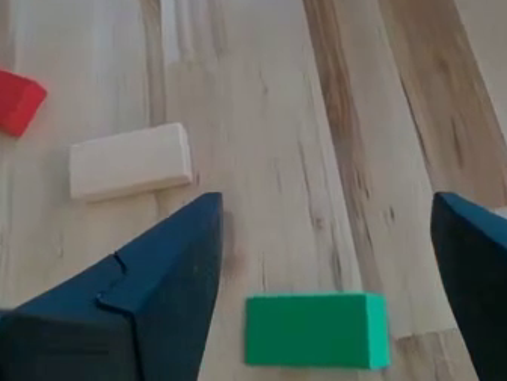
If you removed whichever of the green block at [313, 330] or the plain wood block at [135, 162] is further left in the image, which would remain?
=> the green block
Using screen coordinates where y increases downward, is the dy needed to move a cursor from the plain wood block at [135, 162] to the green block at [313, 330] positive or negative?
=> positive
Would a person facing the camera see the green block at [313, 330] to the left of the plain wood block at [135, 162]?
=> yes
